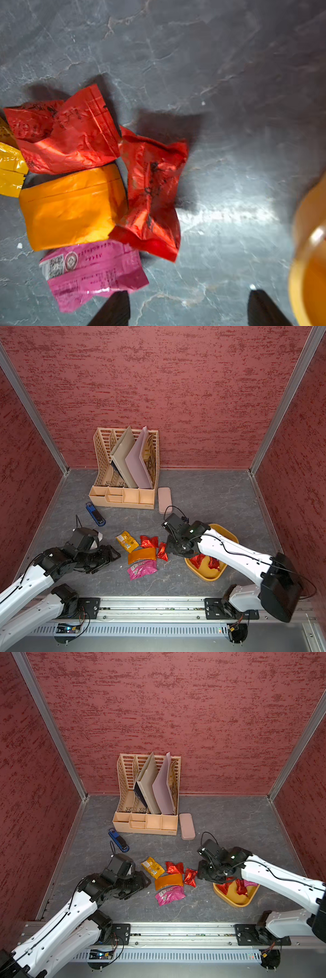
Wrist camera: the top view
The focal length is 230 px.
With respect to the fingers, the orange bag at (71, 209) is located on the left.
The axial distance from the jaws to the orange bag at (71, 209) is 9.5 cm.
